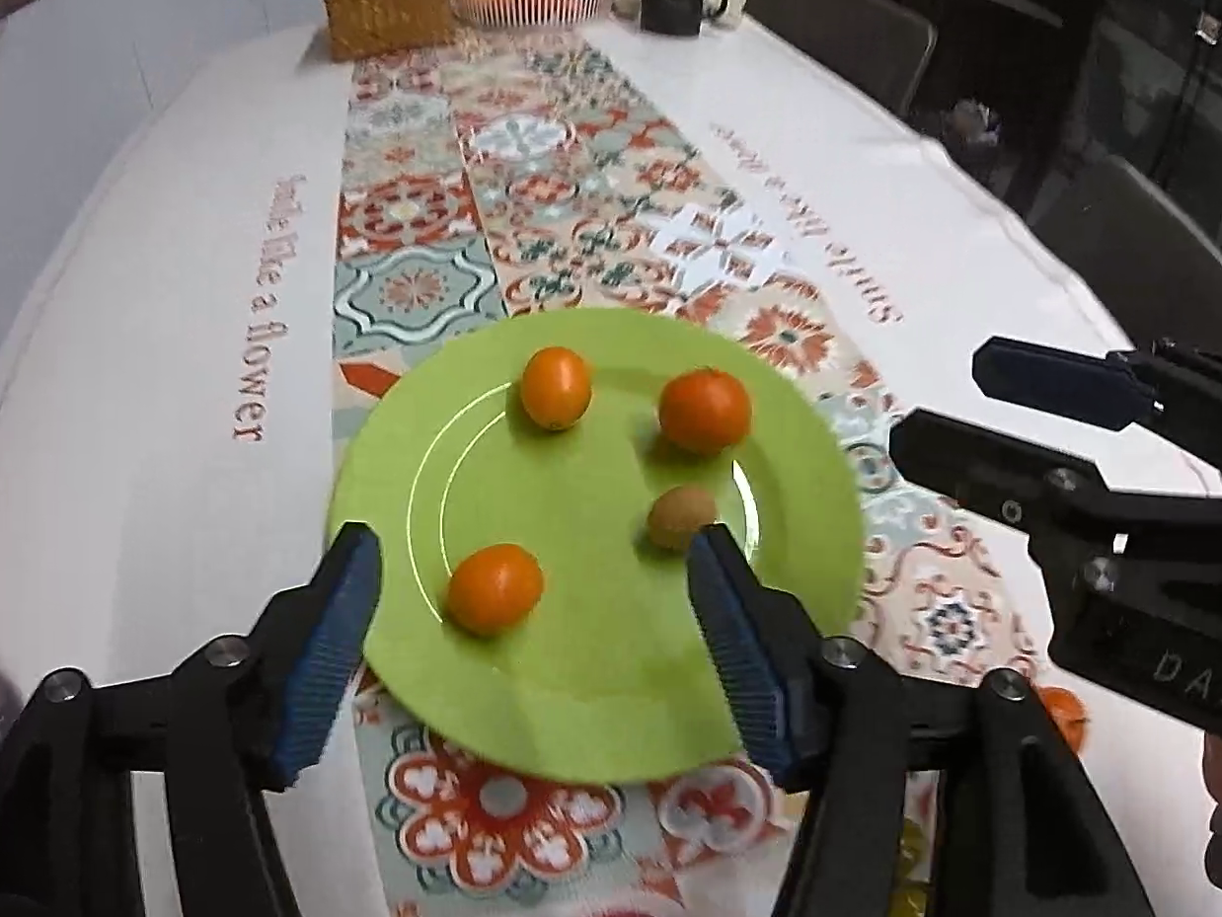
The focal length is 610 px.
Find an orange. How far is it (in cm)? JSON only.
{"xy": [494, 583], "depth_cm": 19.8}
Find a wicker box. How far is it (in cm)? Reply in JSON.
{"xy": [390, 5], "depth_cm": 62.2}
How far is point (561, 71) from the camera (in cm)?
60.0
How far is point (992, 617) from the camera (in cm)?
20.2
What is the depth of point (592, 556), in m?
0.23
